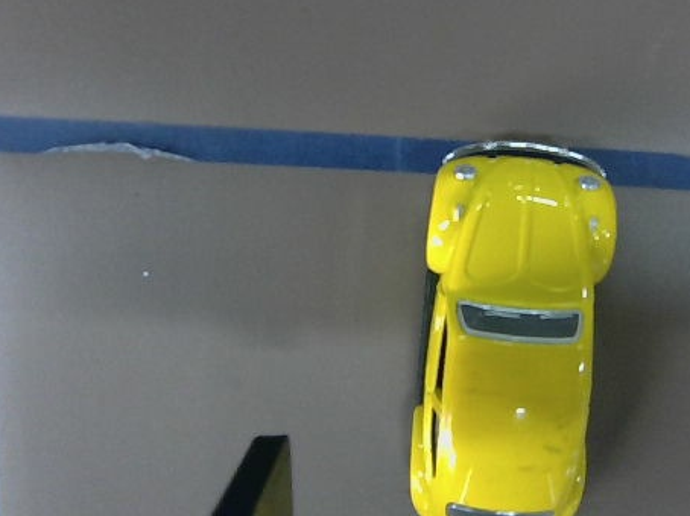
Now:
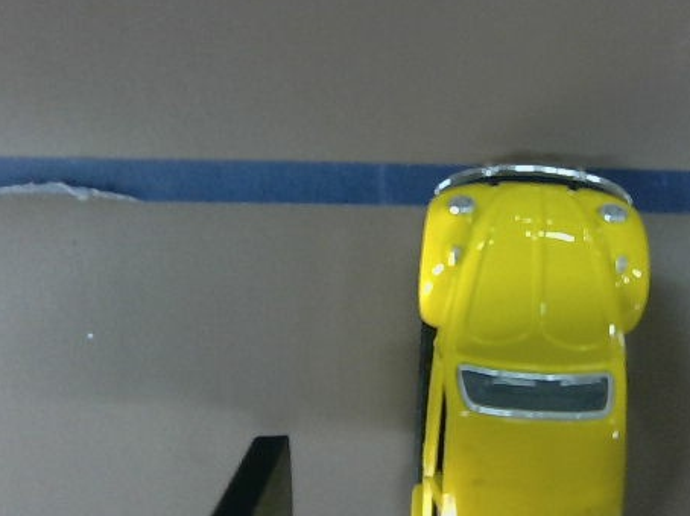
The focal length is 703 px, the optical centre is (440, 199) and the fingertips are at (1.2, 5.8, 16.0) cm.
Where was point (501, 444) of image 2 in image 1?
[490, 360]
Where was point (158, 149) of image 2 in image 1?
[212, 118]
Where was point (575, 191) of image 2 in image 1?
[559, 165]
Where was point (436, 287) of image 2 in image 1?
[441, 239]
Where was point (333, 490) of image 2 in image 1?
[346, 410]
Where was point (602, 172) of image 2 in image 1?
[582, 150]
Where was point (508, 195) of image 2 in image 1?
[504, 165]
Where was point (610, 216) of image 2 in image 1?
[586, 185]
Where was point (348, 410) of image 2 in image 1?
[361, 341]
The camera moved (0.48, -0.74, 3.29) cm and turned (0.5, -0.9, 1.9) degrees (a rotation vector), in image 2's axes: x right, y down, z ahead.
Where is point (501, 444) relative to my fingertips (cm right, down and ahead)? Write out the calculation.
Same point in image 1: (490, 360)
Lens distortion: small
Corrected for the turn = (490, 360) rotated by (-0.5, 0.9, -1.9) degrees = (507, 365)
Shift in y = 365 − 444 = -79 px
Pixels from centre = 365 − 199 = 166 px
Depth = (focal length × move down − pixels from centre × move ahead) / shift = (703 × (-0.74) − 166 × 3.29) / (-79) = (-520.22 − 546.14) / (-79) = -1066.36 / (-79) = 13.5 cm
Right of the camera = (x − centre x) × depth / focal length = (501 − 440) × 13.5 / 703 = 1.2 cm
Down from the camera = (y − centre y) × depth / focal length = (444 − 199) × 13.5 / 703 = 4.7 cm
Offset = (right, down, depth) − fingertips = (1.2, 4.7, 13.5) − (1.2, 5.8, 16.0) = (0.0, -1.1, -2.5) cm
Between the fingers? maybe
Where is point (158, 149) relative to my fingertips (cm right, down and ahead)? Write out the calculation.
Same point in image 1: (212, 118)
Lens distortion: small
Corrected for the turn = (212, 118) rotated by (-0.5, 0.9, -1.9) degrees = (222, 132)
Shift in x = 222 − 158 = 64 px
Pixels from centre = 222 − 440 = -218 px
Depth = (focal length × move right − pixels from centre × move ahead) / shift = (703 × 0.48 − (-218) × 3.29) / 64 = (337.44 − (-717.22)) / 64 = 1054.66 / 64 = 16.5 cm
Right of the camera = (x − centre x) × depth / focal length = (158 − 440) × 16.5 / 703 = -6.6 cm
Down from the camera = (y − centre y) × depth / focal length = (149 − 199) × 16.5 / 703 = -1.2 cm
Offset = (right, down, depth) − fingertips = (-6.6, -1.2, 16.5) − (1.2, 5.8, 16.0) = (-7.8, -7.0, 0.5) cm
Between the fingers? no
